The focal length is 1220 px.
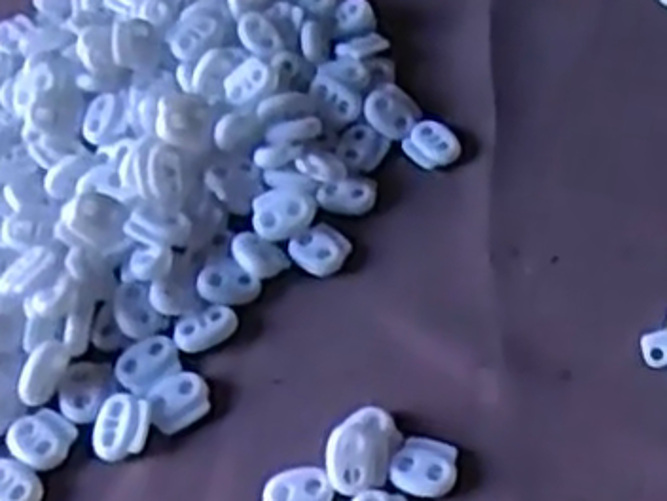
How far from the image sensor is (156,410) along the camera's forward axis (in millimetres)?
425

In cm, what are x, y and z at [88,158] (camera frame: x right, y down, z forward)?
(-9.2, -3.6, 48.6)

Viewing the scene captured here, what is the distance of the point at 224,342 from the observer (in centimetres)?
44.1

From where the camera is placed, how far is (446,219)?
0.455 meters

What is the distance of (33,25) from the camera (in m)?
0.541

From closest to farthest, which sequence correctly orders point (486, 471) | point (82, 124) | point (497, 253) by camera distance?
point (486, 471)
point (497, 253)
point (82, 124)

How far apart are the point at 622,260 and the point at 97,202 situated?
7.48 inches

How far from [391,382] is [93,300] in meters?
0.109

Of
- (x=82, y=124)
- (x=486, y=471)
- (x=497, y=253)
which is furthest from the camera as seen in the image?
(x=82, y=124)

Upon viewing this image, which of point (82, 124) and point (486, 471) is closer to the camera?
point (486, 471)

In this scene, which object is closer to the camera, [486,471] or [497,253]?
[486,471]

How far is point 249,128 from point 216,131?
12 mm

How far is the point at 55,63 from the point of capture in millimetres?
508

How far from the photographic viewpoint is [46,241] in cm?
45.5

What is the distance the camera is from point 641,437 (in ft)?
1.278

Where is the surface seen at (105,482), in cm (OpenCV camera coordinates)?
(-7.3, 7.6, 42.1)

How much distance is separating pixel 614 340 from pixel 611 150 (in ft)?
0.279

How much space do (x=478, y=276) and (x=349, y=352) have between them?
0.053 metres

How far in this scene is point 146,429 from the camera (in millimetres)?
423

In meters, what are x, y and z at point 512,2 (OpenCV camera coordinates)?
(0.076, -0.106, 0.512)

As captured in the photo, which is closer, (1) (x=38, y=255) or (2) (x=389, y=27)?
(1) (x=38, y=255)

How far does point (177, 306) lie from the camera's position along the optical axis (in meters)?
0.445

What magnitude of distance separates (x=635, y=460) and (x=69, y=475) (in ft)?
0.611
